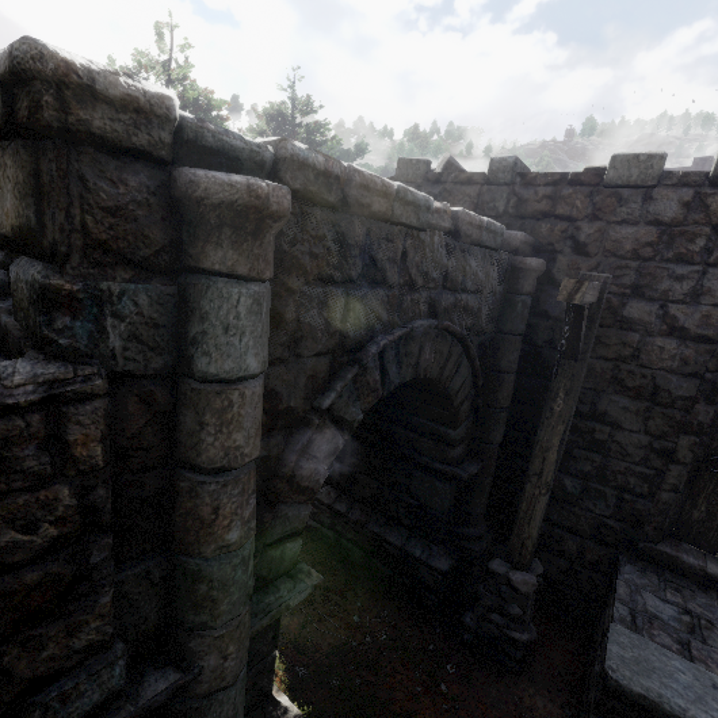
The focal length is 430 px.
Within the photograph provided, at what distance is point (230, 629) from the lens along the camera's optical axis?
100 inches

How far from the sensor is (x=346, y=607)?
580 cm

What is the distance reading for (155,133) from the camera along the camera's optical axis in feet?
5.91

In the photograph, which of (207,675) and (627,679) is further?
(627,679)

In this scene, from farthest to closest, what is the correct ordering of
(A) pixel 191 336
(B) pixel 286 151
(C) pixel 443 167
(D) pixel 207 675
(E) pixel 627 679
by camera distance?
(C) pixel 443 167
(E) pixel 627 679
(D) pixel 207 675
(B) pixel 286 151
(A) pixel 191 336

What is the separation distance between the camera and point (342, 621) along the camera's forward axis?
18.2 ft

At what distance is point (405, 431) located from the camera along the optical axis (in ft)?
19.5

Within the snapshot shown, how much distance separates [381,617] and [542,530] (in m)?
2.64

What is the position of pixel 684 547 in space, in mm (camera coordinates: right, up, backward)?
(4205, -2451, -5716)

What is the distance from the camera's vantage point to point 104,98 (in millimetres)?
1619

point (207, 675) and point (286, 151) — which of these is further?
point (207, 675)

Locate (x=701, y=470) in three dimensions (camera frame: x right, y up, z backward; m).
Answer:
(4.27, -1.41, -5.57)

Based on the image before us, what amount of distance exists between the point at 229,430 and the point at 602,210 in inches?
210

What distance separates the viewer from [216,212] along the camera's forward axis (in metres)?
1.92

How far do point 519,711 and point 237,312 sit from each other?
556cm

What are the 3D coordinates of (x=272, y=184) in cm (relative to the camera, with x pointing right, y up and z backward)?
(-40, 80, -200)

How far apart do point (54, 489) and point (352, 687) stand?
4381 mm

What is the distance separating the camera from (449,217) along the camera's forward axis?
404cm

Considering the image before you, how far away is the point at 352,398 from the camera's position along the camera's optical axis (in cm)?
343

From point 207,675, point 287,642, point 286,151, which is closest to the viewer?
point 286,151

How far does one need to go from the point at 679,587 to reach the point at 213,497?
19.4ft

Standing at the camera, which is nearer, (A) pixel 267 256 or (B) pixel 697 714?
(A) pixel 267 256

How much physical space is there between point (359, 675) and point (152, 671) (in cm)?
315
